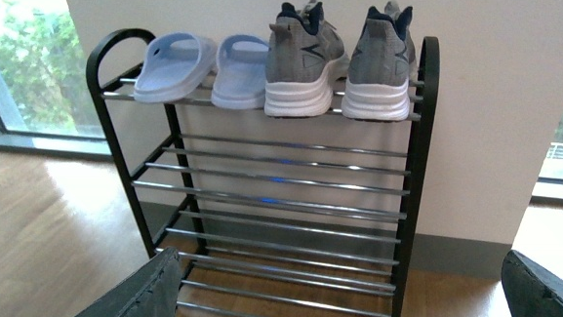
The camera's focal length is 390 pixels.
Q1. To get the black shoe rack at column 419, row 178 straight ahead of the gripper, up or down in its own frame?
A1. Down.

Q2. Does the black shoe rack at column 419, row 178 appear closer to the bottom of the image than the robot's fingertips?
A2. Nope.

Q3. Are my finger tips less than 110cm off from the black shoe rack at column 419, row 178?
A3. Yep.

